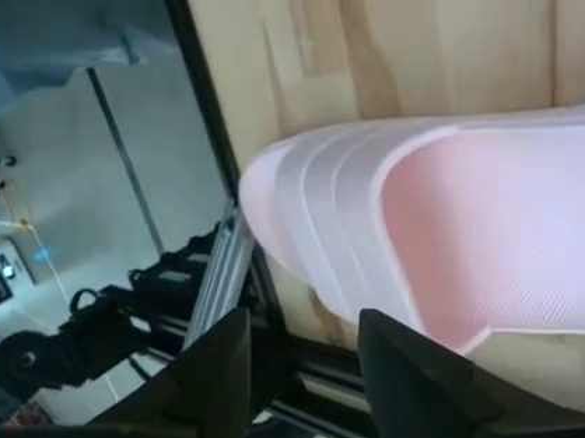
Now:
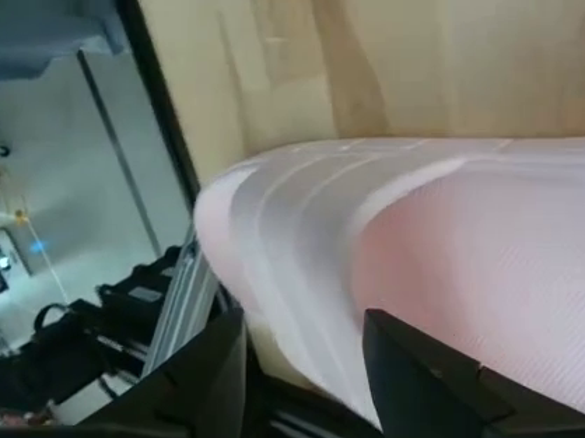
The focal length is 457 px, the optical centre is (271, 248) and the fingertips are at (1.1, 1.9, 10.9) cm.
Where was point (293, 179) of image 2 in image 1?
[327, 149]
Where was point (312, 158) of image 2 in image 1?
[341, 133]
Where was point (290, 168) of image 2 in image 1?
[324, 141]
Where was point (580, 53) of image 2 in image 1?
[539, 47]
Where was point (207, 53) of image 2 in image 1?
[251, 53]
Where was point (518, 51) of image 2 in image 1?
[497, 48]
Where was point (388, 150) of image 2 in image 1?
[400, 124]
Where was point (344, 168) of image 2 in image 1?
[368, 137]
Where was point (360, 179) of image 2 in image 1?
[381, 143]
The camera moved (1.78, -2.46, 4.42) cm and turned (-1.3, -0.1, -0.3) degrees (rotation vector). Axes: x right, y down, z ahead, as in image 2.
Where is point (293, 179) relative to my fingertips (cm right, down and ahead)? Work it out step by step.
In image 1: (327, 149)
Lens distortion: small
With the camera's turn undone = (327, 149) rotated by (1.3, 0.1, 0.3) degrees = (329, 138)
Shift in y = 138 - 179 = -41 px
Pixels from centre = 138 - 248 = -110 px
Depth = (focal length * move down - pixels from centre * move ahead) / shift = (457 * (-2.46) - (-110) * 4.42) / (-41) = (-1124.22 - (-486.2)) / (-41) = -638.02 / (-41) = 15.6 cm
Right of the camera = (x - centre x) * depth / focal length = (293 - 271) * 15.6 / 457 = 0.8 cm
Down from the camera = (y - centre y) * depth / focal length = (179 - 248) * 15.6 / 457 = -2.4 cm
Offset = (right, down, depth) - fingertips = (0.8, -2.4, 15.6) - (1.1, 1.9, 10.9) = (-0.3, -4.3, 4.7) cm
If I closed now, would that point be between the fingertips? no
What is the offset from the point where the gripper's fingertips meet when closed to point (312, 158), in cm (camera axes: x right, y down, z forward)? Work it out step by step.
In image 1: (341, 133)
Lens distortion: small
With the camera's turn undone = (341, 133) rotated by (1.3, 0.1, 0.3) degrees = (343, 122)
Shift in y = 122 - 158 = -36 px
Pixels from centre = 122 - 248 = -126 px
Depth = (focal length * move down - pixels from centre * move ahead) / shift = (457 * (-2.46) - (-126) * 4.42) / (-36) = (-1124.22 - (-556.92)) / (-36) = -567.3 / (-36) = 15.8 cm
Right of the camera = (x - centre x) * depth / focal length = (312 - 271) * 15.8 / 457 = 1.4 cm
Down from the camera = (y - centre y) * depth / focal length = (158 - 248) * 15.8 / 457 = -3.1 cm
Offset = (right, down, depth) - fingertips = (1.4, -3.1, 15.8) - (1.1, 1.9, 10.9) = (0.3, -5.0, 4.9) cm
If I closed now, would that point be between the fingertips? no
